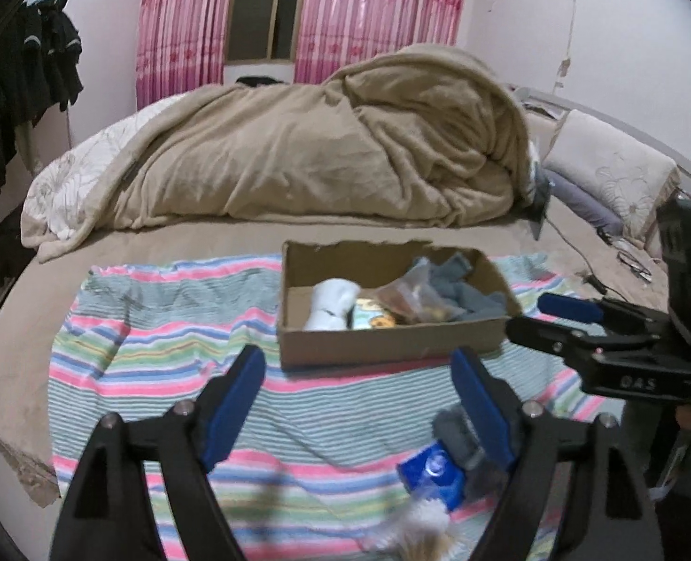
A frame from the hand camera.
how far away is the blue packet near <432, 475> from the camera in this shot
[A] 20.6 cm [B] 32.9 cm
[A] 20.6 cm
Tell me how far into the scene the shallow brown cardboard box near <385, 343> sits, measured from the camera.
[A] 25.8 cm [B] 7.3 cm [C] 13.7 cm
[A] 25.8 cm
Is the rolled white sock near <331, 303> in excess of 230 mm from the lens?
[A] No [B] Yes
[B] Yes
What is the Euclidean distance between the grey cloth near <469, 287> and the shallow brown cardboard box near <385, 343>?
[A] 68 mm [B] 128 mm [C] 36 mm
[B] 128 mm
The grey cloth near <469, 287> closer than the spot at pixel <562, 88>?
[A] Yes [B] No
[A] Yes
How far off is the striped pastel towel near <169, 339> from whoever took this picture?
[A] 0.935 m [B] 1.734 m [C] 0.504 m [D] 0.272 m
[D] 0.272 m
